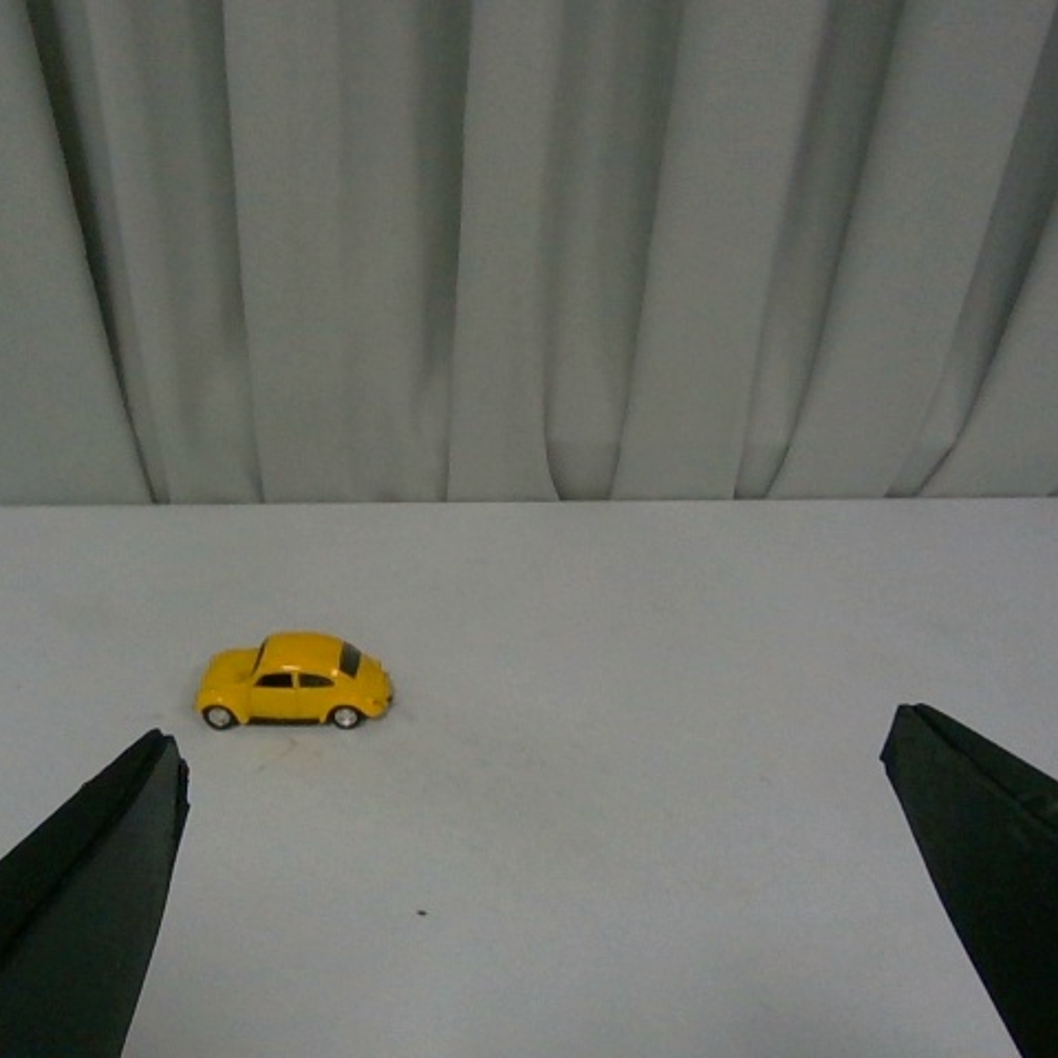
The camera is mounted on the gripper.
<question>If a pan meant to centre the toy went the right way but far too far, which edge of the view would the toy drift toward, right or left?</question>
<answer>right</answer>
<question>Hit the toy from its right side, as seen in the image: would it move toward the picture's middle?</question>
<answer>no</answer>
